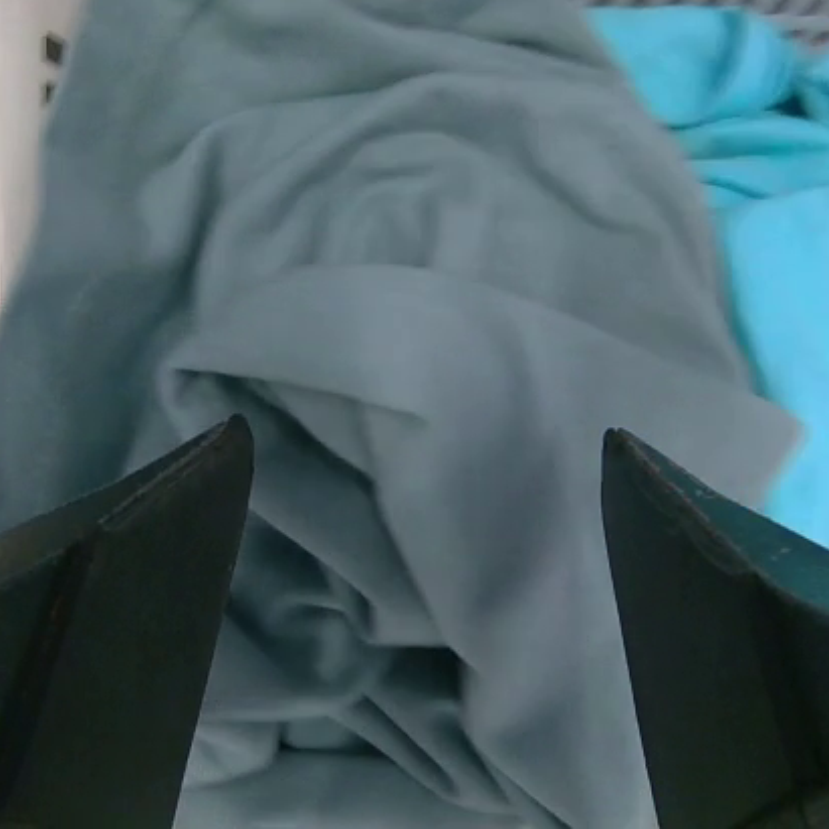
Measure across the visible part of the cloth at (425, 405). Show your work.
Actual size: about 17.8 cm
Opposite edges: (11, 297), (758, 493)
Size in pixels = sqrt((758 - 11)^2 + (493 - 297)^2) = 772 px
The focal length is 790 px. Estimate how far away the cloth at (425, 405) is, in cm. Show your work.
Distance = focal length * actual size / size in pixels = 790 * 17.8 / 772 = 18.2 cm
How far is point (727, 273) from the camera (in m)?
0.195
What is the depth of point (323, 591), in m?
0.175
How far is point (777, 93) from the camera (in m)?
0.217
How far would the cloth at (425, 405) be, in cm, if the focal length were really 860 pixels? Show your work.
Distance = focal length * actual size / size in pixels = 860 * 17.8 / 772 = 19.8 cm
